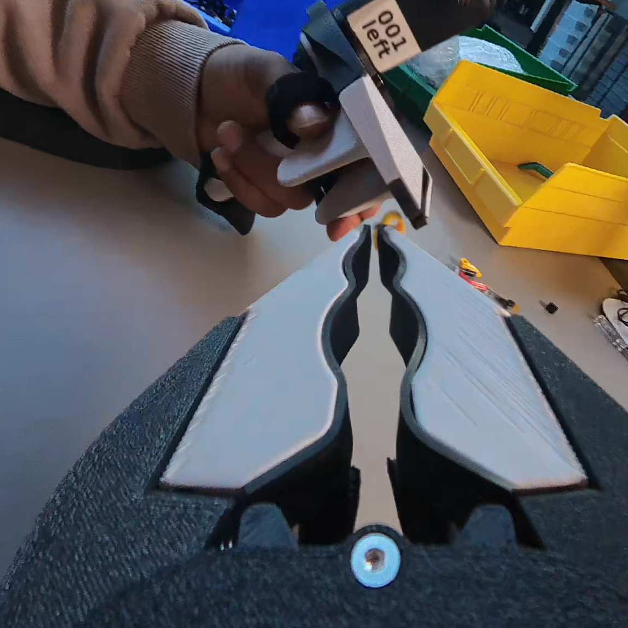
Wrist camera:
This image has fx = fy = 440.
Say the depth of the surface at x=18, y=90.
=> 29.8 centimetres
Find the depth of the surface at x=58, y=0.
=> 27.3 centimetres
The surface at x=292, y=222 is how far from the camera?
=> 33.5 centimetres
